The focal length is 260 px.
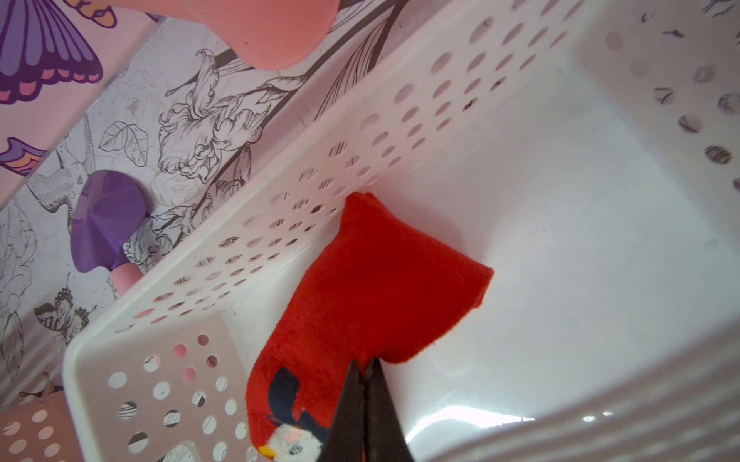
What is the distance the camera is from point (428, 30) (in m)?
0.08

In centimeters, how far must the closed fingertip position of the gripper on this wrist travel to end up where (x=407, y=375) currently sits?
7.0

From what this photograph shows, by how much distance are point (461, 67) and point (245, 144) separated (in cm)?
16.1

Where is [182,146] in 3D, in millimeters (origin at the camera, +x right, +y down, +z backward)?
(-150, -62, -216)

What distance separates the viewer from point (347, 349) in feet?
0.31

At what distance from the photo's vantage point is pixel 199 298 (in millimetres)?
149

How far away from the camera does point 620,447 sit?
0.12 metres

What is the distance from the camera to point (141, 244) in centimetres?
22.7

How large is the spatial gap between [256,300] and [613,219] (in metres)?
0.21

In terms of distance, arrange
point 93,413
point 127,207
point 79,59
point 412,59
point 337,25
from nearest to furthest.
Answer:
point 412,59
point 93,413
point 337,25
point 127,207
point 79,59

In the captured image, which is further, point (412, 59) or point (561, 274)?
point (561, 274)

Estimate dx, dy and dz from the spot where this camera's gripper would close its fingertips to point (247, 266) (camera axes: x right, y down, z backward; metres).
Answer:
(-0.066, -0.029, -0.051)

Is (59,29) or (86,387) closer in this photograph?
(86,387)

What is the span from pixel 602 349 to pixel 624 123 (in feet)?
0.34

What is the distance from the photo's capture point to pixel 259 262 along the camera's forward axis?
15.3cm

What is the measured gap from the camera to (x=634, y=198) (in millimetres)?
126

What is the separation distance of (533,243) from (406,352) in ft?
0.31

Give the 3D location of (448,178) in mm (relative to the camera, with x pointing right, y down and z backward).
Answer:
(49, -26, -150)

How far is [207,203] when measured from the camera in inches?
8.15

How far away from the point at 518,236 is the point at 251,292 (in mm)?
174

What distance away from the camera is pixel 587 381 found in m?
0.13

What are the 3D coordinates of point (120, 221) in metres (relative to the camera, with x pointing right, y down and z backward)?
(-0.193, -0.004, -0.207)

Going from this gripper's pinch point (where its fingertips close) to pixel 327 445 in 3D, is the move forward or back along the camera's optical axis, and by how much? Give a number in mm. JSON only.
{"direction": "back", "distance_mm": 35}

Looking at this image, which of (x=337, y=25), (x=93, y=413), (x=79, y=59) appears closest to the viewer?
(x=93, y=413)

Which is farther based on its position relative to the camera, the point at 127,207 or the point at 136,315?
the point at 127,207

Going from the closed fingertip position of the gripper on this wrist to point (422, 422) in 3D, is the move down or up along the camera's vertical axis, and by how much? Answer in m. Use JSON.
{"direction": "down", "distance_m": 0.055}

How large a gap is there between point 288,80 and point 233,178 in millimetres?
80
